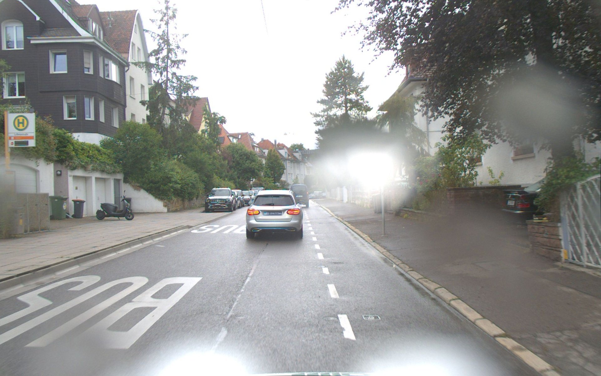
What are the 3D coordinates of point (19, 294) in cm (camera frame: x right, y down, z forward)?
(-400, 145, 707)

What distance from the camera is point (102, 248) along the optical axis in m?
11.1

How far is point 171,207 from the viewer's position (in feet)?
112

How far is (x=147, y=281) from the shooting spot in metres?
8.17

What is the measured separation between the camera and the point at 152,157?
33249mm

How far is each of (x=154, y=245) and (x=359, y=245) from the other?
210 inches

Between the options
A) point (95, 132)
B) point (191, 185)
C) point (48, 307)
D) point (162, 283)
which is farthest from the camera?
point (191, 185)

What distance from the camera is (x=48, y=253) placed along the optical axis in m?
9.84

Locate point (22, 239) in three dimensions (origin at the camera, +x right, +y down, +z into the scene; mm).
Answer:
(-7586, 1384, 13546)

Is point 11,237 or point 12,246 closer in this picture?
point 12,246

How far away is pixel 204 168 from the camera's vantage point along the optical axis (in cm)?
4473

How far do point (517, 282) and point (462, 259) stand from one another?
7.66 ft

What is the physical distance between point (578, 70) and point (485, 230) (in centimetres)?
645

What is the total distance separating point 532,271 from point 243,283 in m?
4.48

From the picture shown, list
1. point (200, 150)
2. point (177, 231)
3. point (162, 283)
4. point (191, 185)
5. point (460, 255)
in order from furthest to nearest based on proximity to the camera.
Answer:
point (200, 150), point (191, 185), point (177, 231), point (460, 255), point (162, 283)

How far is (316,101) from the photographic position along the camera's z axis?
64.7m

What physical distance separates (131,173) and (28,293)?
28094mm

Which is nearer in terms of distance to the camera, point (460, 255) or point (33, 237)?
point (460, 255)

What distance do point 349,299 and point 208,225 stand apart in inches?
554

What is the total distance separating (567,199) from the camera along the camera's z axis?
27.0 feet

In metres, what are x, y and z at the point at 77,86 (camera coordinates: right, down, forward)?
(-15.61, -6.45, 34.55)

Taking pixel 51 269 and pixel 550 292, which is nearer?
pixel 550 292

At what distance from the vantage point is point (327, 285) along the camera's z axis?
794cm
